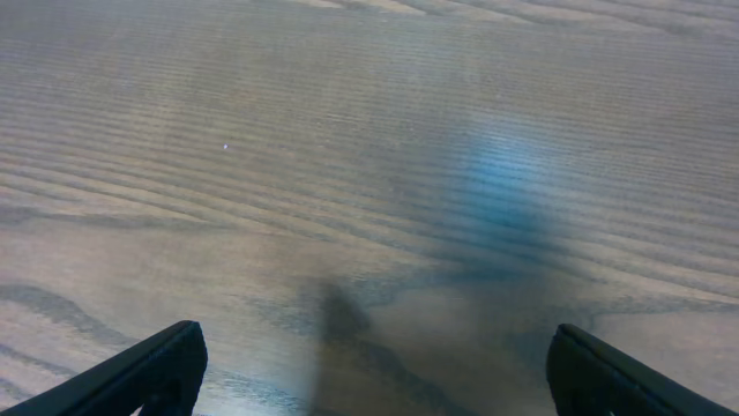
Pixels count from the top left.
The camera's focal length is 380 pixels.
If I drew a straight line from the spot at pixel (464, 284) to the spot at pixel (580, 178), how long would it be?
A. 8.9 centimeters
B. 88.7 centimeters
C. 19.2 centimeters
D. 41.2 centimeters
A.
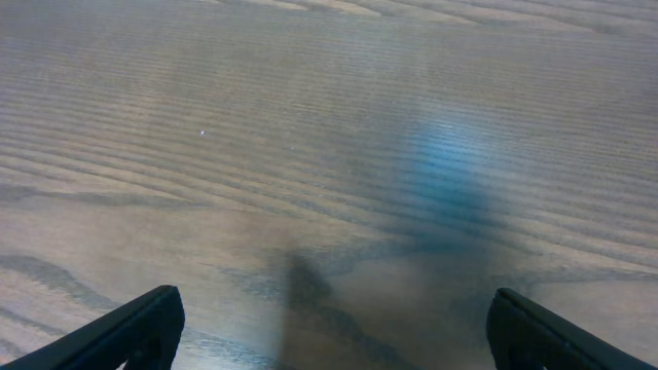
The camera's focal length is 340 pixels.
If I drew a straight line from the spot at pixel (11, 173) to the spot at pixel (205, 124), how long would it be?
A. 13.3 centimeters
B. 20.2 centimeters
A.
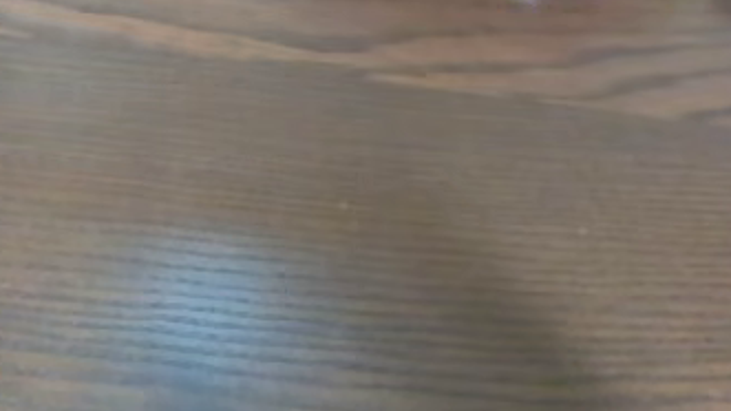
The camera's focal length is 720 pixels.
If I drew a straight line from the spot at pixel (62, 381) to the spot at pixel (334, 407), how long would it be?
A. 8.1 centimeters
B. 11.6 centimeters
A.
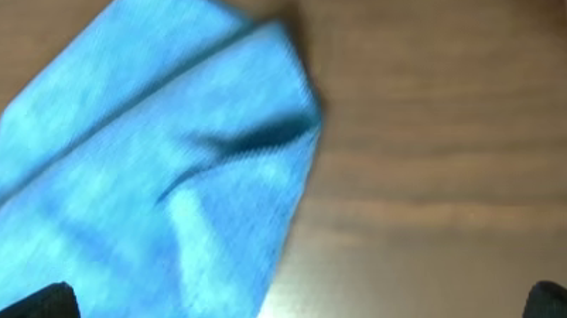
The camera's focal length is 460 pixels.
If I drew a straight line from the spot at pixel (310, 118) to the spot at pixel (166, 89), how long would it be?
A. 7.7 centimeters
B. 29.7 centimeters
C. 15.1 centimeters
A.
